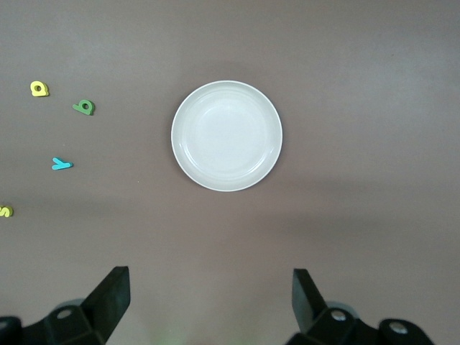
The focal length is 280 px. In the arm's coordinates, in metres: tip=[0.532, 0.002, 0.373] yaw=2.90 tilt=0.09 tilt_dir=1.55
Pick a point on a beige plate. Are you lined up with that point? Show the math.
Beige plate: pixel (226, 136)
Where the gripper would land: (220, 165)
Offset right in the picture ~ 0.011 m
Offset up in the picture ~ 0.054 m
Picture right, in the arm's axes = (cos(yaw), sin(yaw)) = (cos(2.90), sin(2.90)) = (-0.971, 0.239)
Picture up, in the arm's axes = (-sin(yaw), cos(yaw)) = (-0.239, -0.971)
Move = offset right * picture right + offset up * picture up = 0.011 * (-0.971, 0.239) + 0.054 * (-0.239, -0.971) = (-0.024, -0.050) m
Goal = tip + move = (0.532, 0.002) + (-0.024, -0.050) = (0.508, -0.048) m
Length of the move = sqrt((-0.024)**2 + (-0.050)**2) = 0.055 m
Lined up (within 0.02 m)? 0.055 >= 0.02, so no
